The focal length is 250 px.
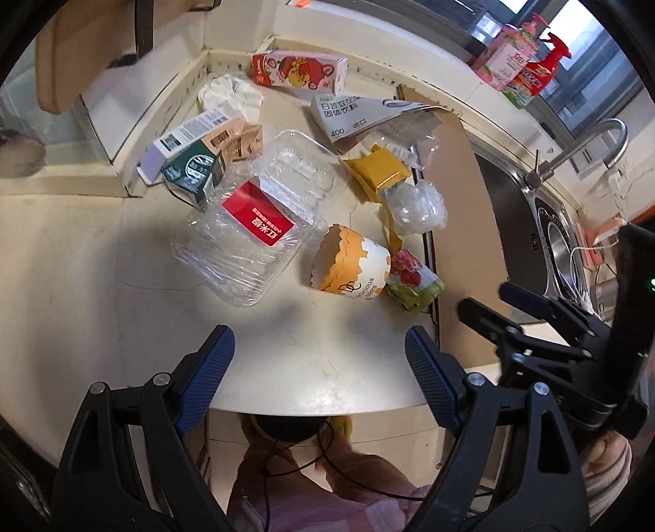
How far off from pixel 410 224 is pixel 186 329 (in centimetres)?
24.9

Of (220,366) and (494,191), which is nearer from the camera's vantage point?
(220,366)

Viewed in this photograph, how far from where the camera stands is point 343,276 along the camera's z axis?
0.662ft

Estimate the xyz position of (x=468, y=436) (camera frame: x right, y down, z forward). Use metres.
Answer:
(0.039, 0.046, 0.046)

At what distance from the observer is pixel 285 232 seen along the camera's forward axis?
0.744 feet

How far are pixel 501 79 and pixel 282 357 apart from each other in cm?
72.3

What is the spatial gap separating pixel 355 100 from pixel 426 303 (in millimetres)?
265

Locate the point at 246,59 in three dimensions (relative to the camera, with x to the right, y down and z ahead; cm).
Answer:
(-11.7, -31.7, 29.6)

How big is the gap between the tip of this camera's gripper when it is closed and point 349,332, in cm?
11.4

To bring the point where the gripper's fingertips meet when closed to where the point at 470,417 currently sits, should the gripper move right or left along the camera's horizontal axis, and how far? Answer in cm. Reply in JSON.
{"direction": "right", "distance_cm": 4.3}

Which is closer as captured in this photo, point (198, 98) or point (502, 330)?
point (502, 330)

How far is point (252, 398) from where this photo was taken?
190 mm

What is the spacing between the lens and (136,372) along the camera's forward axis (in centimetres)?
16.4

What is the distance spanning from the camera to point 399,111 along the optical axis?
0.815 feet

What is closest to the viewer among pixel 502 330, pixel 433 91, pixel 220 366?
pixel 220 366

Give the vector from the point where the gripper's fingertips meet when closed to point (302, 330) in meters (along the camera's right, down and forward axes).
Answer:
(-0.016, 0.029, 0.093)

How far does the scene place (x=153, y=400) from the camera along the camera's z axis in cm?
5.8

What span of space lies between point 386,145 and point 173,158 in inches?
10.53

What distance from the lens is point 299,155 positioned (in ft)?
0.957

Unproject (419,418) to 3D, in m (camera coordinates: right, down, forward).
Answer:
(0.494, 0.792, 1.020)

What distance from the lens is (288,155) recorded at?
0.287m

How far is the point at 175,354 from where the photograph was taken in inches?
7.18

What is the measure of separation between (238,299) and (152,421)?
0.552ft

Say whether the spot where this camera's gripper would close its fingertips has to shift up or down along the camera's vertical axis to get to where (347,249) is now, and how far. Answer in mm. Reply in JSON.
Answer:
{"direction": "up", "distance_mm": 43}

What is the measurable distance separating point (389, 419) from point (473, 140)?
1.146m

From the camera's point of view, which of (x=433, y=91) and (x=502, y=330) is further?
(x=433, y=91)

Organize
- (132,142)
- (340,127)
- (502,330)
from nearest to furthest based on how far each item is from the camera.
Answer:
(502,330) < (132,142) < (340,127)
